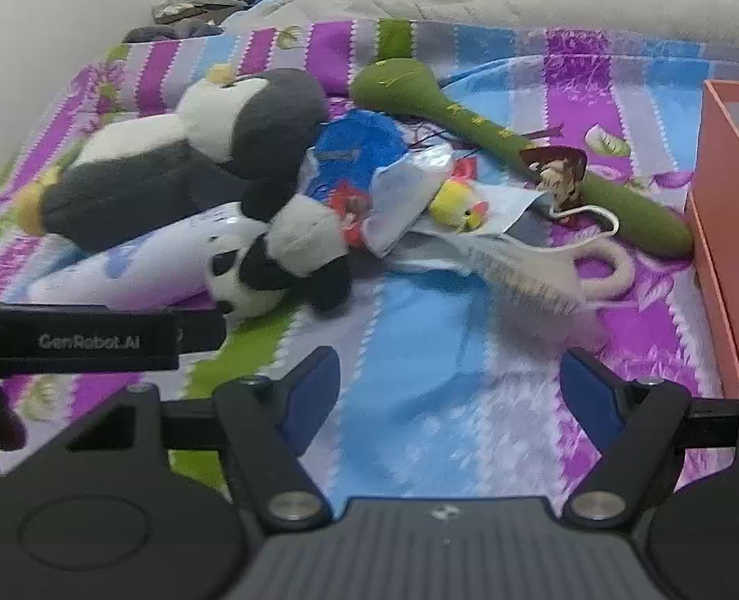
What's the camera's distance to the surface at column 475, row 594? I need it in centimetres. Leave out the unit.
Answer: 4.6
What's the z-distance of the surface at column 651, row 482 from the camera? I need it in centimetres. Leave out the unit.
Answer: 6.0
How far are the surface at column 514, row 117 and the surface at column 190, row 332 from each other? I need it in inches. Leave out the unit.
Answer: 16.1
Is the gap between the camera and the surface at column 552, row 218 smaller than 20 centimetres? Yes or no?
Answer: no
